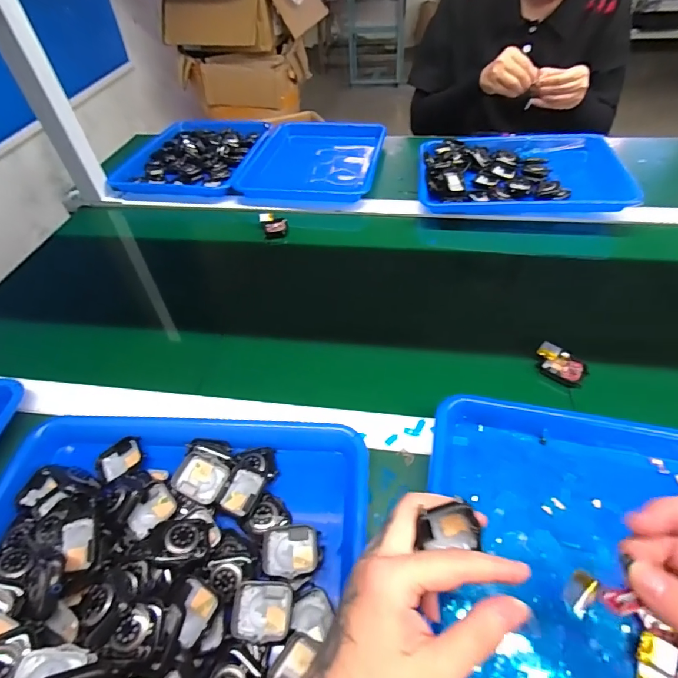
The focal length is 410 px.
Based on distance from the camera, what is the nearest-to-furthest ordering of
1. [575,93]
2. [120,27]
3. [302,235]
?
[302,235] → [575,93] → [120,27]

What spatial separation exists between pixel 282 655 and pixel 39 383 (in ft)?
1.237

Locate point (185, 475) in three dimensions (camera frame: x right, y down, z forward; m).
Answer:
(-0.137, 0.122, 0.367)

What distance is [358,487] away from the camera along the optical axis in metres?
0.357

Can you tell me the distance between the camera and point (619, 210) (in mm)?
629

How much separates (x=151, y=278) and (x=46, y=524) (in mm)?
667

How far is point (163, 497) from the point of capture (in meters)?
0.360

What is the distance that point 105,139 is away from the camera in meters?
1.409

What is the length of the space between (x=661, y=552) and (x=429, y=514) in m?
0.130

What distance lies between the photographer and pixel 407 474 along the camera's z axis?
39.0 centimetres

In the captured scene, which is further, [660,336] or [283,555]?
[660,336]

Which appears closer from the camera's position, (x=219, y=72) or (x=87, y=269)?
(x=87, y=269)

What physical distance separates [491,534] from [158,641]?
0.261 metres

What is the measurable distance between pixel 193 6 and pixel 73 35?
1.722 ft

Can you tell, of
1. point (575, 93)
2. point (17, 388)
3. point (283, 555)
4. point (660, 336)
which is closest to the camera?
point (283, 555)

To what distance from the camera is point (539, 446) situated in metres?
0.395

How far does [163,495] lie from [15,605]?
117 mm

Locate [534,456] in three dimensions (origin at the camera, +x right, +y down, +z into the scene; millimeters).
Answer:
(184, 111, 389)

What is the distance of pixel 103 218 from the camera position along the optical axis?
2.630 ft

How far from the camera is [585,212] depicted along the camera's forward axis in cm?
65.2

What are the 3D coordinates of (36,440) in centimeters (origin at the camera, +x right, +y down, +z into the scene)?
(-29.2, 9.8, 39.9)

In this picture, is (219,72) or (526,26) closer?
(526,26)

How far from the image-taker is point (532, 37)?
0.828 meters
